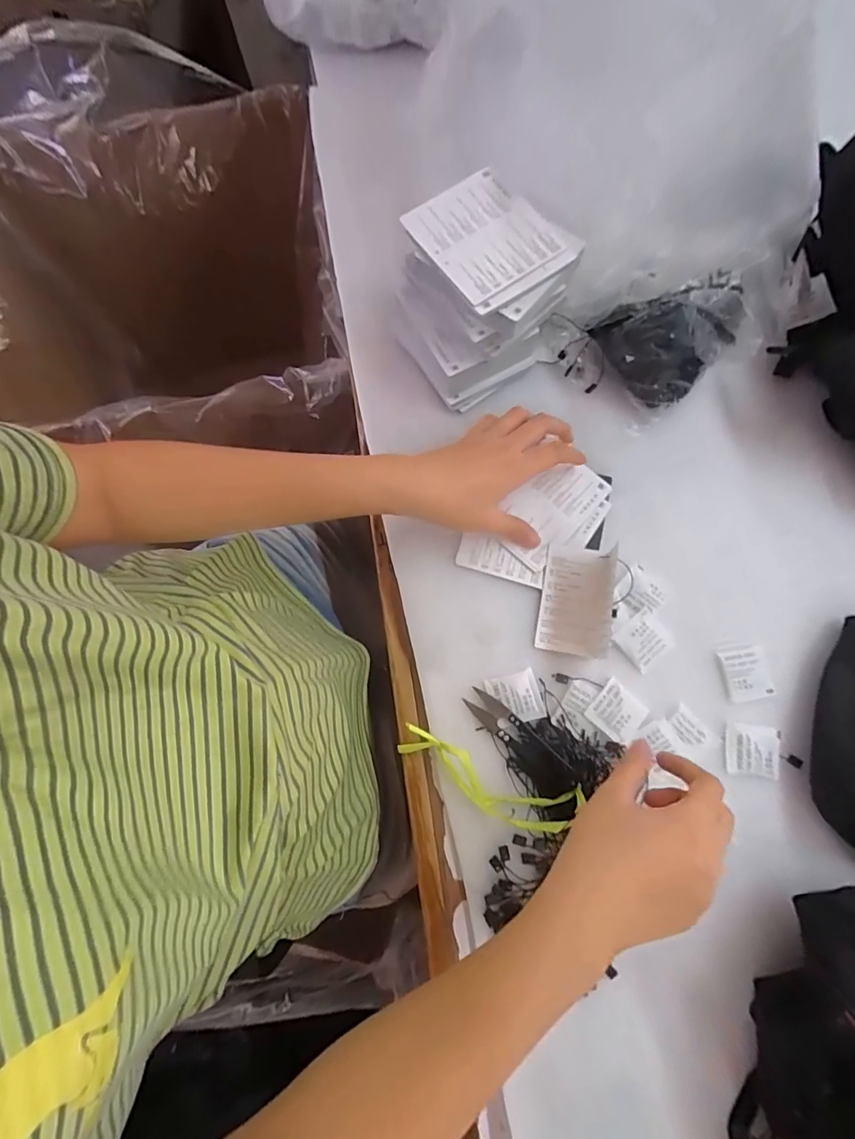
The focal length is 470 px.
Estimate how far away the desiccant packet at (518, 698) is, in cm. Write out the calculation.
Endpoints: (483, 690), (535, 676)
True size: about 4.3 cm
Apparent size = sqrt((535 - 483)^2 + (690 - 676)^2) = 54 px
Depth = focal length * true size / apparent size = 470 * 4.3 / 54 = 37.4 cm
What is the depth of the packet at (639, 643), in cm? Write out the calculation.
Endpoints: (622, 620), (659, 659)
True size: about 4.5 cm
Apparent size = sqrt((659 - 622)^2 + (659 - 620)^2) = 54 px
Depth = focal length * true size / apparent size = 470 * 4.5 / 54 = 39.2 cm
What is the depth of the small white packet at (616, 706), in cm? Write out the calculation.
Endpoints: (593, 700), (638, 736)
True size: about 4.6 cm
Apparent size = sqrt((638 - 593)^2 + (736 - 700)^2) = 58 px
Depth = focal length * true size / apparent size = 470 * 4.6 / 58 = 37.3 cm
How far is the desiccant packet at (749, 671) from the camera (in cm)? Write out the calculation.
Endpoints: (737, 646), (752, 701)
True size: about 4.6 cm
Apparent size = sqrt((752 - 737)^2 + (701 - 646)^2) = 57 px
Depth = focal length * true size / apparent size = 470 * 4.6 / 57 = 37.9 cm
